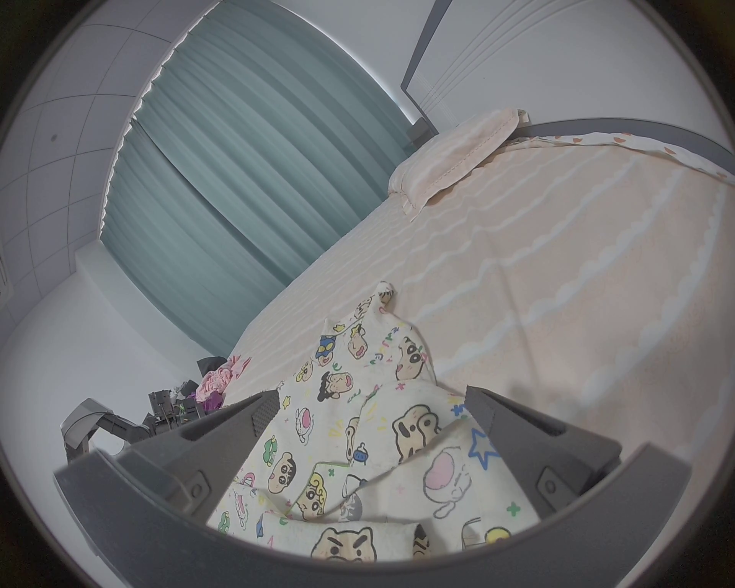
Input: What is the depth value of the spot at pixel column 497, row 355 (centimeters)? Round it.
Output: 13
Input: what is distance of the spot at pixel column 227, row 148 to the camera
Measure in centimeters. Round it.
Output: 108
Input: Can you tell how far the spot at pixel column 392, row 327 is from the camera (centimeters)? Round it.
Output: 23
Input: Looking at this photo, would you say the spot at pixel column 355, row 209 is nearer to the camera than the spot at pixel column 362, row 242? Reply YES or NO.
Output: NO
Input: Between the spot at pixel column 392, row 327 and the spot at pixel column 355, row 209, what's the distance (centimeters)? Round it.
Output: 134
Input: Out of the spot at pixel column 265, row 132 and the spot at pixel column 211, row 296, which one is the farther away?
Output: spot at pixel column 211, row 296
